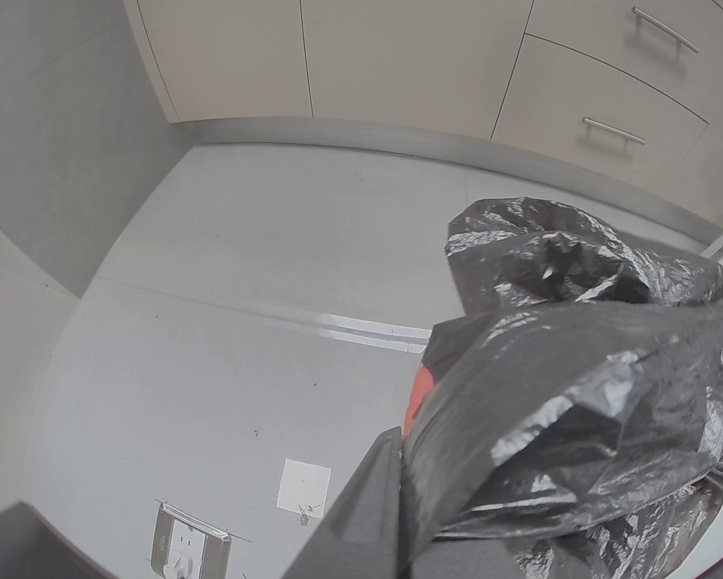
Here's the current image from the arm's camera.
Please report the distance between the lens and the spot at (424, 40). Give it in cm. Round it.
about 36 centimetres
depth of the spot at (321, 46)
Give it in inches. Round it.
about 16 inches
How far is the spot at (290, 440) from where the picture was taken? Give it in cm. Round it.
about 34 centimetres
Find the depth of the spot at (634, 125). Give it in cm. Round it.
about 33 centimetres
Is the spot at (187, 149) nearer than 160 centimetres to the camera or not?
yes
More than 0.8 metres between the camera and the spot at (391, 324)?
no
